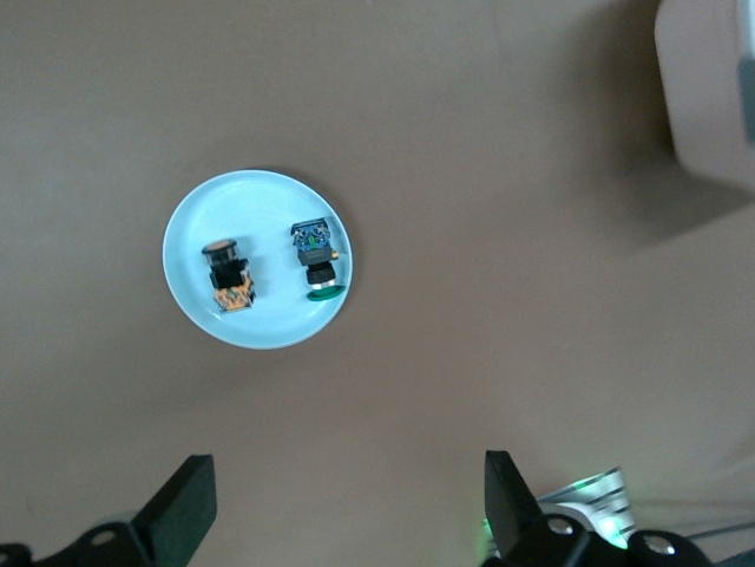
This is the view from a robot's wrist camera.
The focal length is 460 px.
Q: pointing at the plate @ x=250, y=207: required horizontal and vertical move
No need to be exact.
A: 5 inches to the left, 5 inches up
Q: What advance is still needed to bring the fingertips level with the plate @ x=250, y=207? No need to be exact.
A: 12 inches
